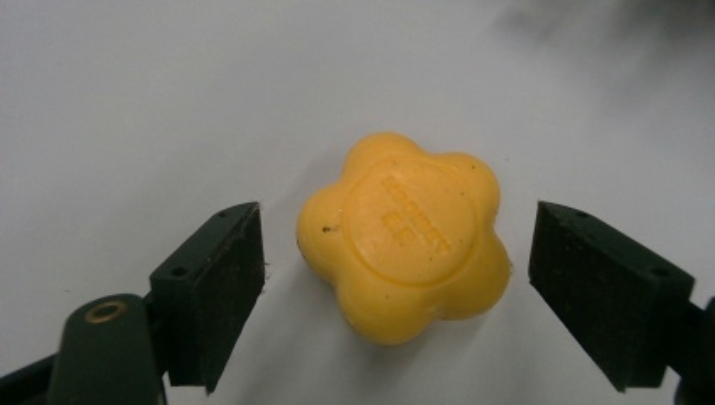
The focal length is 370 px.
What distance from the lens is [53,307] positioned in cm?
12.5

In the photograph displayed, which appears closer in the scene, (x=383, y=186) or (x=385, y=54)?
(x=383, y=186)

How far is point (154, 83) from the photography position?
16.1 cm

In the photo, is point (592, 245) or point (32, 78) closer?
point (592, 245)

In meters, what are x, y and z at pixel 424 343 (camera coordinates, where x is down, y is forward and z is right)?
(0.048, 0.123, 0.023)

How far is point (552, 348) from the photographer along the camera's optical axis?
123mm

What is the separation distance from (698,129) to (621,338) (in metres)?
0.14

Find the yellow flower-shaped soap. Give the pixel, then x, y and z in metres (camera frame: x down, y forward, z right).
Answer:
(407, 235), at (0.009, 0.101, 0.014)

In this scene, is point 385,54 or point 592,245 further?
point 385,54

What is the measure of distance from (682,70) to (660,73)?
0.035 ft

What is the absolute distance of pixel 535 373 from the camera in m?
0.12

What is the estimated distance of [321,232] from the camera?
102 millimetres

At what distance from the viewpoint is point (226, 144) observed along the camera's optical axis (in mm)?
150

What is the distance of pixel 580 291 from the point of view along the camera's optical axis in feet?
0.25

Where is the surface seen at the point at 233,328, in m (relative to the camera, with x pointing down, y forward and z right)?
(0.027, 0.077, -0.026)

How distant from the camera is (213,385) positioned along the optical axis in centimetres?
6.9

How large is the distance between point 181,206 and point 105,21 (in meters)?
0.11

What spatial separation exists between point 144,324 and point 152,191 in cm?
9.8
